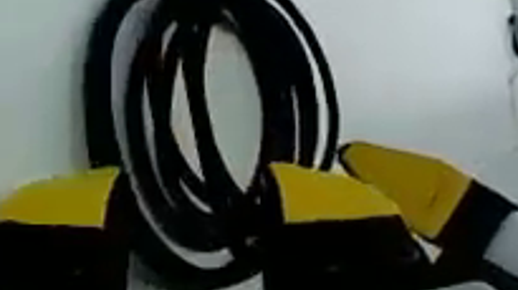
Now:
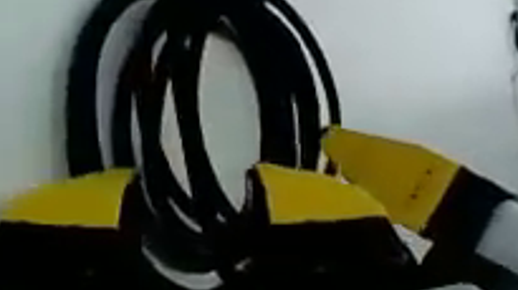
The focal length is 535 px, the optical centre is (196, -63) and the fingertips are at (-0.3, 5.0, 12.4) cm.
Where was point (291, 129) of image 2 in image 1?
[292, 121]
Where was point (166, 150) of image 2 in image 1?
[177, 136]
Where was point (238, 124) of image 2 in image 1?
[241, 111]
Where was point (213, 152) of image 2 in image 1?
[220, 138]
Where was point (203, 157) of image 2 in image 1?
[211, 143]
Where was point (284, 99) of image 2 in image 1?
[284, 92]
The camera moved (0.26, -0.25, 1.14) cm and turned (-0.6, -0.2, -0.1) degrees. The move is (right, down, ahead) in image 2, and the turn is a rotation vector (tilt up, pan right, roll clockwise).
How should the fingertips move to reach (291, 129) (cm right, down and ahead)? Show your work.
In image 1: (292, 121)
Lens distortion: too large to triangulate
Estimated depth ~ 18.1 cm
Right of the camera ~ 3.4 cm
Down from the camera ~ 6.9 cm
From the fingertips = (right, down, depth) - fingertips = (3.4, 6.9, 18.1) - (-0.3, 5.0, 12.4) = (3.7, 1.9, 5.7) cm
Between the fingers? no
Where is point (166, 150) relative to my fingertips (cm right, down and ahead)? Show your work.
In image 1: (177, 136)
Lens distortion: too large to triangulate
Estimated depth ~ 14.6 cm
Right of the camera ~ -0.8 cm
Down from the camera ~ 6.2 cm
From the fingertips = (right, down, depth) - fingertips = (-0.8, 6.2, 14.6) - (-0.3, 5.0, 12.4) = (-0.5, 1.2, 2.2) cm
Between the fingers? no
